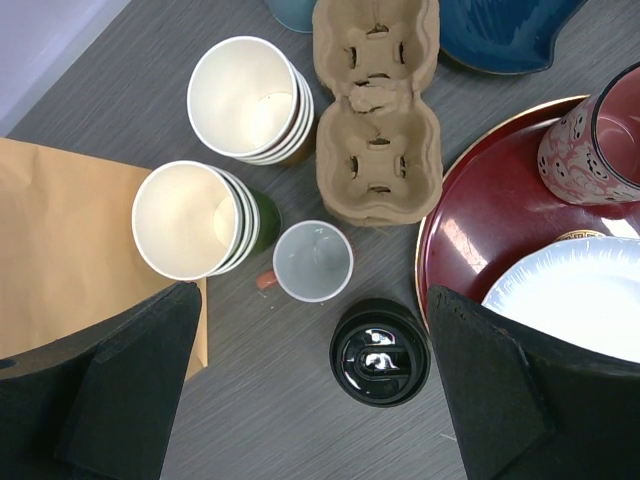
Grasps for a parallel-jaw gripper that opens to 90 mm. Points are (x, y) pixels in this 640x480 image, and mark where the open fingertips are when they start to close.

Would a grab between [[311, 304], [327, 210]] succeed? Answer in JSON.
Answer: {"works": true}

